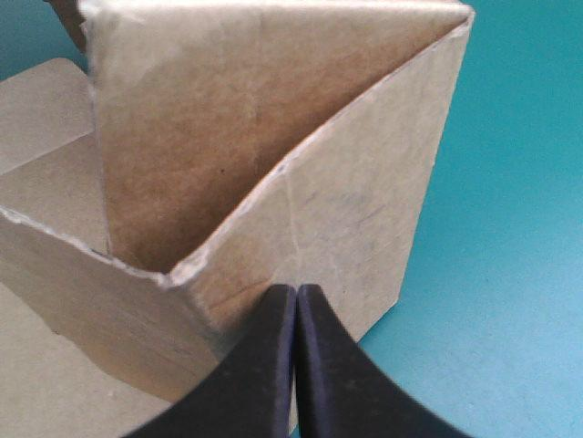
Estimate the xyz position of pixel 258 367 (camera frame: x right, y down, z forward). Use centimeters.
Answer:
(-0.6, 3.0, 7.9)

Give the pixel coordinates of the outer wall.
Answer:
[355, 229]

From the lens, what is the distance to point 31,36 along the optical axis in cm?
50.5

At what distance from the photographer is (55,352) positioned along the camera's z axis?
27.6cm

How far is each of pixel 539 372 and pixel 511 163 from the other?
0.140 metres

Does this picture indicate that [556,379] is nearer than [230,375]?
No

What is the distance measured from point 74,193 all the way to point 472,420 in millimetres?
315

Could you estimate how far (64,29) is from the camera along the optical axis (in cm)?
50.3

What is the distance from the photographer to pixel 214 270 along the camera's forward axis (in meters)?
0.097

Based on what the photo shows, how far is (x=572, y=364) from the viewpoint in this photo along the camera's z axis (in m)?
0.239

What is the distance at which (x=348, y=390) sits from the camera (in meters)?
0.073

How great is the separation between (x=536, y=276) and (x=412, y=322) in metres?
0.080

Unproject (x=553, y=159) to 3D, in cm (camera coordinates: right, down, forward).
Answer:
(18.1, -2.6, 31.2)

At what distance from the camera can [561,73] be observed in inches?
13.91

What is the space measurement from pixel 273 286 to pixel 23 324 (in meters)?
0.249

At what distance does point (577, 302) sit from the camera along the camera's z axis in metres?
0.258

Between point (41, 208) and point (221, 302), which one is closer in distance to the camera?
point (221, 302)

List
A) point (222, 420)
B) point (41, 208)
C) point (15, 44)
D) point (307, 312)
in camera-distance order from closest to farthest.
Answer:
1. point (222, 420)
2. point (307, 312)
3. point (41, 208)
4. point (15, 44)
